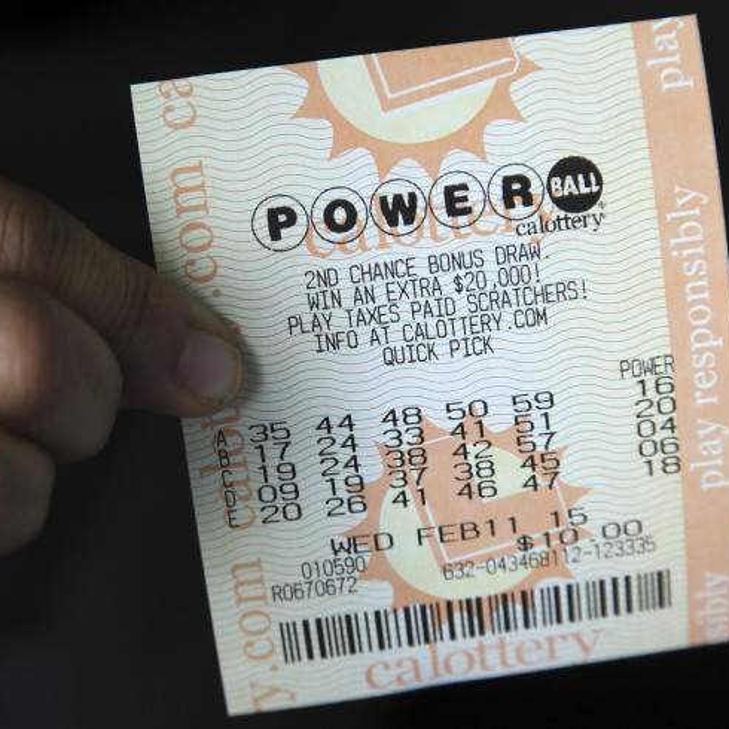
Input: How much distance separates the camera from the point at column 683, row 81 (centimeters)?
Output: About 15.8 cm.
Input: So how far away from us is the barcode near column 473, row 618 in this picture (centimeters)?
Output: About 16.8 cm.
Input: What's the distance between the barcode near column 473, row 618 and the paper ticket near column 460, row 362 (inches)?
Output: About 1.6 in.
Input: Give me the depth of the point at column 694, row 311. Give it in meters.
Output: About 0.160 m.
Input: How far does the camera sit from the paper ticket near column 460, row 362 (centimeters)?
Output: About 15.9 cm.
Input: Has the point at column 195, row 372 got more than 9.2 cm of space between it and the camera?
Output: Yes.
